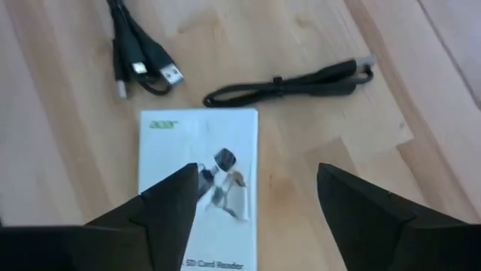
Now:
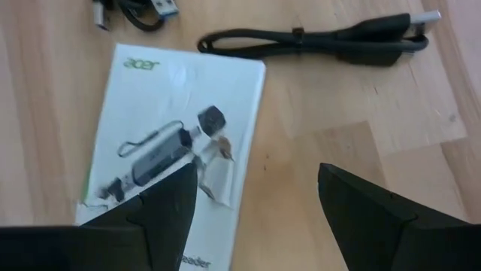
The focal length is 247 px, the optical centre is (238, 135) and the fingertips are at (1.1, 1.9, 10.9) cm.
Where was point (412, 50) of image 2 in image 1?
[362, 82]
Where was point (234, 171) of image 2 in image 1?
[248, 194]
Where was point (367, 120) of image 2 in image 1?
[340, 136]
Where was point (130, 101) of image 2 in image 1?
[160, 154]
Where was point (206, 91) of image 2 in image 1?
[216, 138]
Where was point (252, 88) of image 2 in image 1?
[251, 130]
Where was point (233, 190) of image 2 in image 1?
[250, 208]
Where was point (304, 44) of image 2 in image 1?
[283, 90]
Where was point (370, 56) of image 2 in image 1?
[333, 91]
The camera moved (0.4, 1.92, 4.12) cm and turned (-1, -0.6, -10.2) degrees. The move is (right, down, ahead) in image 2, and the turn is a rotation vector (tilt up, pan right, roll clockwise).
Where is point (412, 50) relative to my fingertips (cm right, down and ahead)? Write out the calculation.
Match in image 1: (362, 82)
Lens distortion: small
Corrected for the turn = (362, 82) rotated by (1, 0.6, 10.2) degrees = (374, 100)
Parallax in y = 100 - 50 = 50 px
Pixels from centre = 100 - 135 = -35 px
Depth = (focal length × move down - pixels from centre × move ahead) / parallax = (247 × 1.92 - (-35) × 4.12) / 50 = (474.24 - (-144.2)) / 50 = 618.44 / 50 = 12.4 cm
Right of the camera ≈ 8.9 cm
Down from the camera ≈ -4.3 cm
From the fingertips = (right, down, depth) - fingertips = (8.9, -4.3, 12.4) - (1.1, 1.9, 10.9) = (7.8, -6.2, 1.5) cm
Is that point where the fingertips would close? no
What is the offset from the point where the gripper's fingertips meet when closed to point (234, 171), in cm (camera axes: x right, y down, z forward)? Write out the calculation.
Match in image 1: (248, 194)
Lens distortion: small
Corrected for the turn = (248, 194) rotated by (1, 0.6, 10.2) degrees = (240, 191)
Parallax in y = 191 - 171 = 20 px
Pixels from centre = 191 - 135 = 56 px
Depth = (focal length × move down - pixels from centre × move ahead) / parallax = (247 × 1.92 - 56 × 4.12) / 20 = (474.24 - 230.72) / 20 = 243.52 / 20 = 12.2 cm
Right of the camera = (x - centre x) × depth / focal length = (234 - 238) × 12.2 / 247 = -0.2 cm
Down from the camera = (y - centre y) × depth / focal length = (171 - 135) × 12.2 / 247 = 1.8 cm
From the fingertips = (right, down, depth) - fingertips = (-0.2, 1.8, 12.2) - (1.1, 1.9, 10.9) = (-1.3, -0.1, 1.3) cm
Is that point where the fingertips would close? maybe
